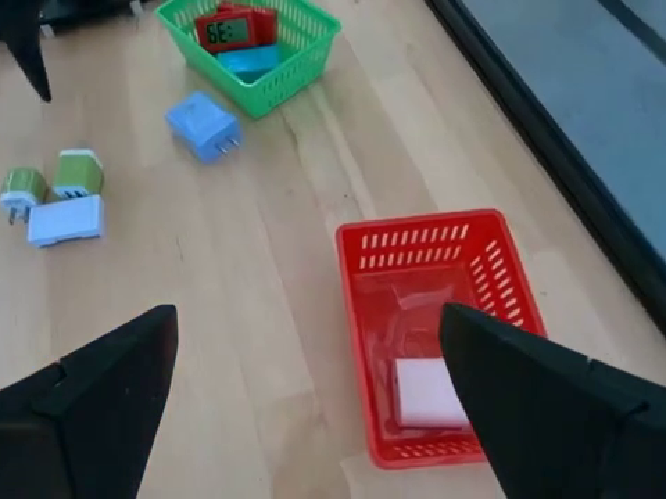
- the light blue plug at pixel column 201, row 125 breadth: 6 centimetres
- sensor-to-light blue plug at pixel column 201, row 125 distance: 40 centimetres
